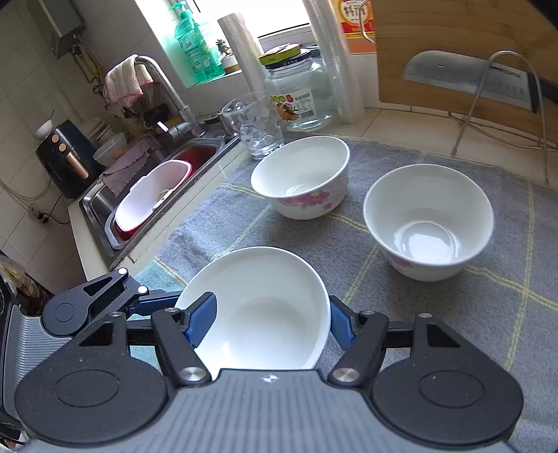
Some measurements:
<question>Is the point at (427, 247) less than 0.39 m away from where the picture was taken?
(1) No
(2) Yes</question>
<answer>(2) Yes</answer>
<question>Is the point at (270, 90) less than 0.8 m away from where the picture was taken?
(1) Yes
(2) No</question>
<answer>(1) Yes</answer>
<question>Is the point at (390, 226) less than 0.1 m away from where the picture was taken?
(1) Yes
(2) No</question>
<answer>(2) No</answer>
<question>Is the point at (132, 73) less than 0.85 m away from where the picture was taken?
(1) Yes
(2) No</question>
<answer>(1) Yes</answer>
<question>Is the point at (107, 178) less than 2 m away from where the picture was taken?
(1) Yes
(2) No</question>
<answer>(1) Yes</answer>
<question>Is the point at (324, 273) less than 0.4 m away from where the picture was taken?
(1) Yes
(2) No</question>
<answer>(1) Yes</answer>
